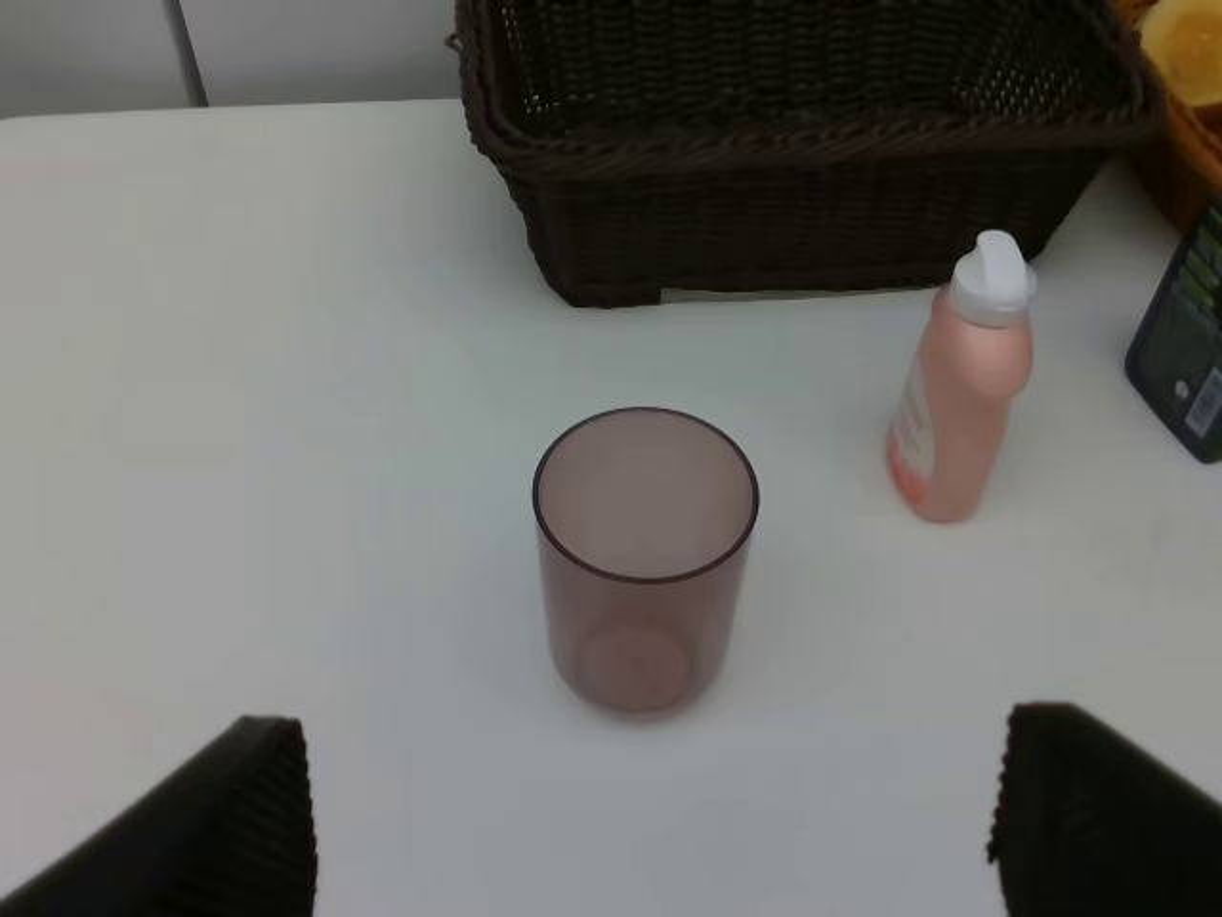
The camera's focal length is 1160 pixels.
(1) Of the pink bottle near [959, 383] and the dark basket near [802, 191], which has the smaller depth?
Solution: Of the pink bottle near [959, 383] and the dark basket near [802, 191], the shallower in depth is the pink bottle.
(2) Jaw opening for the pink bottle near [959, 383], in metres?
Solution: The pink bottle near [959, 383] measures 0.042 metres across.
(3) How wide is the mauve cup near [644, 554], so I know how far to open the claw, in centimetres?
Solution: To fit around the mauve cup near [644, 554], the fingers should spread 6.2 centimetres.
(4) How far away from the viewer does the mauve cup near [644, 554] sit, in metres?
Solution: In this image, the depth of the mauve cup near [644, 554] is roughly 0.413 metres.
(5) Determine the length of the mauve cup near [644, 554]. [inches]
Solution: Based on the photo, the length of the mauve cup near [644, 554] is estimated at 4.3 inches.
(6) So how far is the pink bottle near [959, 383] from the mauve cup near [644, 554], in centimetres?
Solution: Straight-line distance, the pink bottle near [959, 383] to the mauve cup near [644, 554]: 13.0 centimetres.
